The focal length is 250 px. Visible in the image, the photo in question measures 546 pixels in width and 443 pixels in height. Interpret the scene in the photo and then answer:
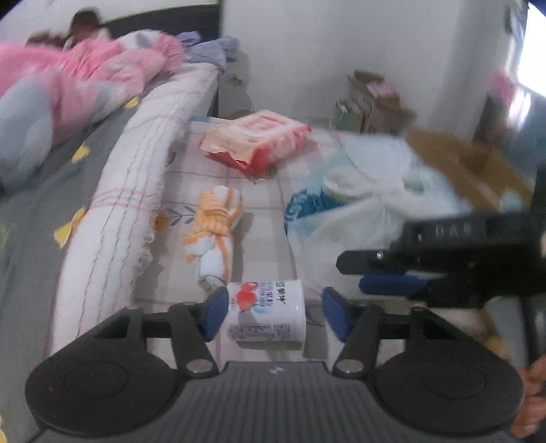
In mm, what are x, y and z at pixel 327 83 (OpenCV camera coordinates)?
(374, -1119, 1642)

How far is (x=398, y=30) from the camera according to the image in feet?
4.175

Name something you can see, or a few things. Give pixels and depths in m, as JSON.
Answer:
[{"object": "big tied white plastic bag", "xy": [369, 204], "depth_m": 0.246}, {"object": "knotted orange-striped cloth", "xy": [215, 232], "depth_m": 0.257}, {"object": "small white tissue pack", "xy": [266, 310], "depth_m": 0.176}]

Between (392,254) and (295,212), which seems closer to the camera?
(392,254)

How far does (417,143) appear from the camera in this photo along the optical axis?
0.333 meters

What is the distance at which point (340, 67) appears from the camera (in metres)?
1.555

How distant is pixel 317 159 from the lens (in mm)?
458

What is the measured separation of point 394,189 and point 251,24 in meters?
1.746

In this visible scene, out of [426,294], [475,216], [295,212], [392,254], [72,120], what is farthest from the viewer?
[72,120]

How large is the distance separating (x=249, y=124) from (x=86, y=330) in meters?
0.391

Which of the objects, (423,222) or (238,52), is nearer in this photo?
(423,222)

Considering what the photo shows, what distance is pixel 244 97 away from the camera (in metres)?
1.679

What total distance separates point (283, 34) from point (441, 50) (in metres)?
1.055

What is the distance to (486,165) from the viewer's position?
426 mm

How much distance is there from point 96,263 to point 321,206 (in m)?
0.250

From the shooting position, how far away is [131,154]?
0.959 feet

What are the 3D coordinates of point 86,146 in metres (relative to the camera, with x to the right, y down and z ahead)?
(-0.356, -0.162, 0.356)

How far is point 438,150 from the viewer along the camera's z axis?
0.297 metres
